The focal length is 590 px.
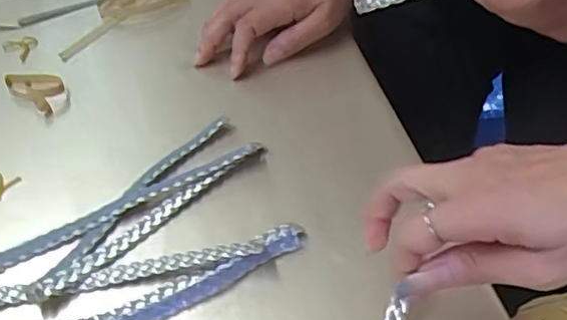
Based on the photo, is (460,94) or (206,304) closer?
(206,304)

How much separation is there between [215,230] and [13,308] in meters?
0.13

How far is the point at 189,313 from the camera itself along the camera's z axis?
1.175 ft

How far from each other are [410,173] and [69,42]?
388mm

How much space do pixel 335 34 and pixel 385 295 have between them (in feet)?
0.83

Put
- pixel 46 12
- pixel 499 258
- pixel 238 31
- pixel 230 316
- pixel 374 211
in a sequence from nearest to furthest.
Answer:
pixel 499 258
pixel 374 211
pixel 230 316
pixel 238 31
pixel 46 12

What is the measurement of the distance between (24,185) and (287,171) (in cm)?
19.6

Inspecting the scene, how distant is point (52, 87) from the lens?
48.9 cm

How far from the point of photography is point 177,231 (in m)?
0.39

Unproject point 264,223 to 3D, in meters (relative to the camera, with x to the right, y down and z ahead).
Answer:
(-0.013, 0.043, 0.405)

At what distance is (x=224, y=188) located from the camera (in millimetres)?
422

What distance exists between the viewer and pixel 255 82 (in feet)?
1.64

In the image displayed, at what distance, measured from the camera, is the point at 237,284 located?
1.206 ft

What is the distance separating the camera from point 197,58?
1.693ft

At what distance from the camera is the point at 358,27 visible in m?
0.53

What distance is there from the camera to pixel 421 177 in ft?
0.96

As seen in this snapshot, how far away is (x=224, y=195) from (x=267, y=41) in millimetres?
157

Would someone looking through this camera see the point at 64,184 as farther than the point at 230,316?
Yes

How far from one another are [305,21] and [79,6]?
0.24 metres

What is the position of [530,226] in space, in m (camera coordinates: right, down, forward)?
(0.107, 0.029, 0.256)

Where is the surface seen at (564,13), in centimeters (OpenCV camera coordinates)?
(16.1, -8.4, 33.9)

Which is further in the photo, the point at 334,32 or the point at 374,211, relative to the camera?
the point at 334,32

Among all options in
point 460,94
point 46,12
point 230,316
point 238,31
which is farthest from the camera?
point 460,94
